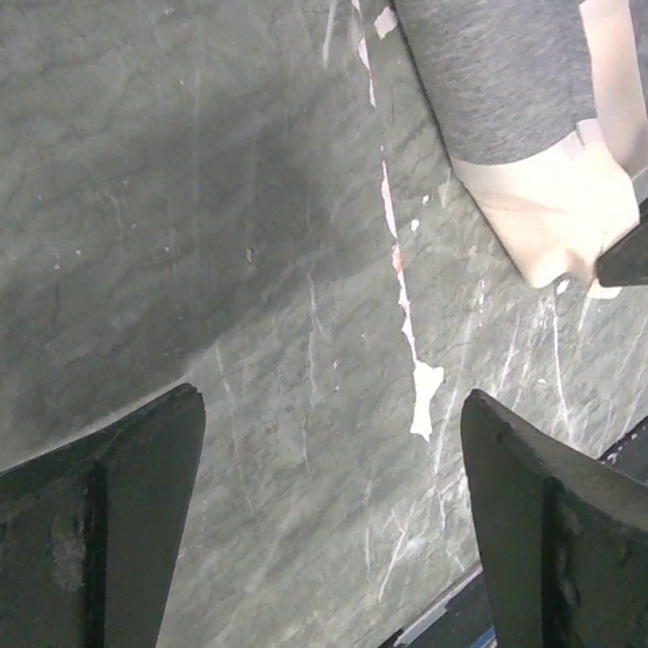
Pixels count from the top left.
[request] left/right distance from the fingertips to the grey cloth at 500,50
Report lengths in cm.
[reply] 4.4 cm to the right
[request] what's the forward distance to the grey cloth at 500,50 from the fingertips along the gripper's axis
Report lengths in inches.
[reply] ~2.9 in
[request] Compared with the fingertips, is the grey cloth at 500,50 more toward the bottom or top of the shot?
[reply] top
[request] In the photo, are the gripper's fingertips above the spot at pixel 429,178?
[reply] no
